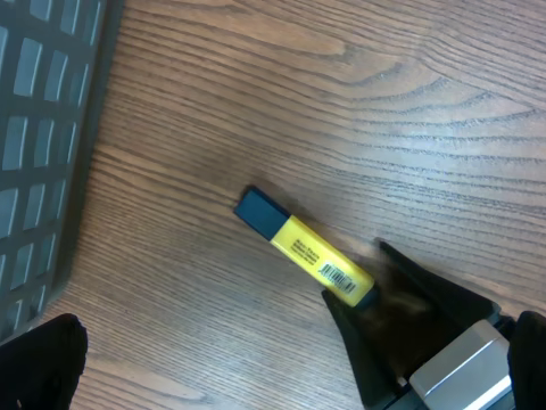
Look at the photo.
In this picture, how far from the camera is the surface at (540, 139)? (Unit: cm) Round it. 24 centimeters
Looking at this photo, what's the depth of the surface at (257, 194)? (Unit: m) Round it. 0.25 meters
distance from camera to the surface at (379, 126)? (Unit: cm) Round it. 25 centimeters
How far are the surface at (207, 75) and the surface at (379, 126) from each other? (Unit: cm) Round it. 12 centimeters
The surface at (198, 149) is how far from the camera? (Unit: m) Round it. 0.27 meters
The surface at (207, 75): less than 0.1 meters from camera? No
